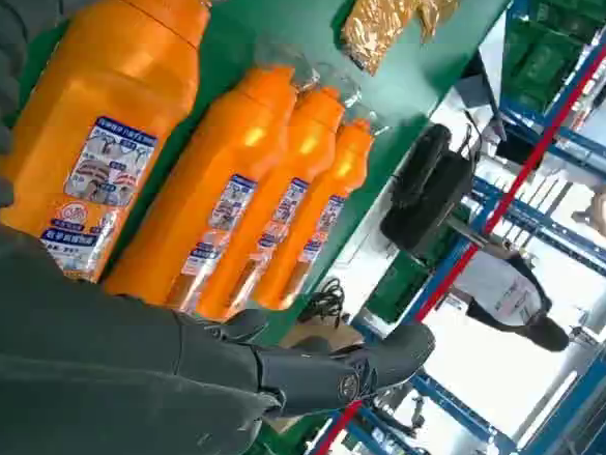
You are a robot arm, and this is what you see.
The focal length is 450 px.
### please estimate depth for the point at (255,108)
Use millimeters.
373 mm.

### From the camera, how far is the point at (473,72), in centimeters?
85.5 cm.

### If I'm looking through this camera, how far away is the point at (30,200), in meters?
0.253 m.

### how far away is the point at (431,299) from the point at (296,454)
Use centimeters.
97.4 cm.

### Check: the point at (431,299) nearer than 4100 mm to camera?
Yes.

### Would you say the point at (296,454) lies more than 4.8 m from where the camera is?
No.

